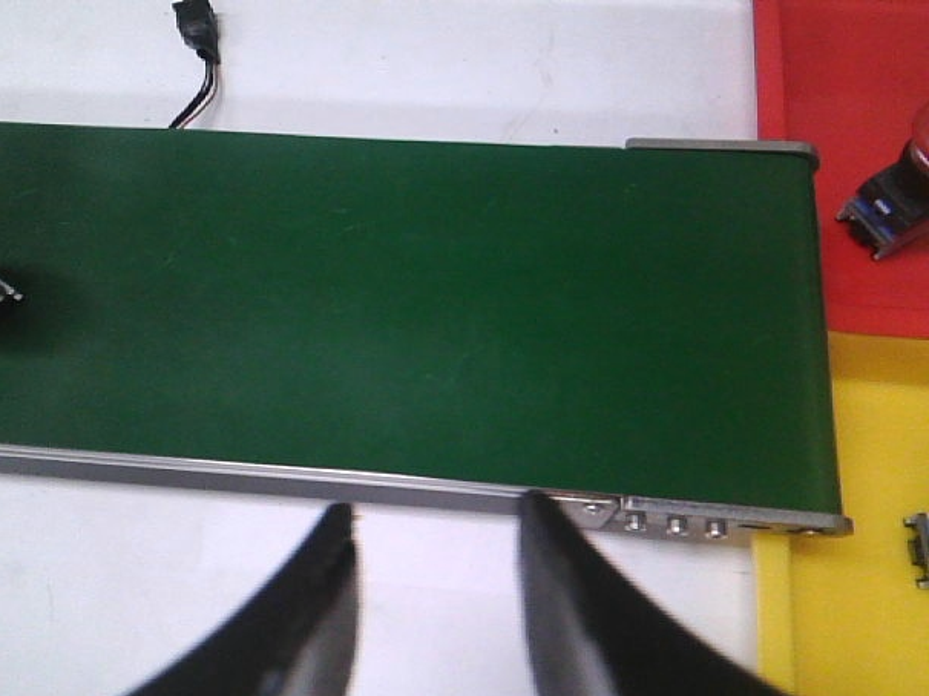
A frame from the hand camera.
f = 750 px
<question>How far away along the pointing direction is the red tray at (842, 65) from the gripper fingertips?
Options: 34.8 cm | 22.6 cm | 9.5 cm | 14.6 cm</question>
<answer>34.8 cm</answer>
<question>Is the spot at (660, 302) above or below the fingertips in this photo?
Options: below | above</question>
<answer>above</answer>
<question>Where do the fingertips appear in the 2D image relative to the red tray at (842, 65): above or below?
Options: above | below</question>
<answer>below</answer>
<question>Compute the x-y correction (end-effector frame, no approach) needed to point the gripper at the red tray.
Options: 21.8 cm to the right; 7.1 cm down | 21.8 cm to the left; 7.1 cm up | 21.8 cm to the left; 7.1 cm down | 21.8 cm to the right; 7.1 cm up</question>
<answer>21.8 cm to the right; 7.1 cm up</answer>
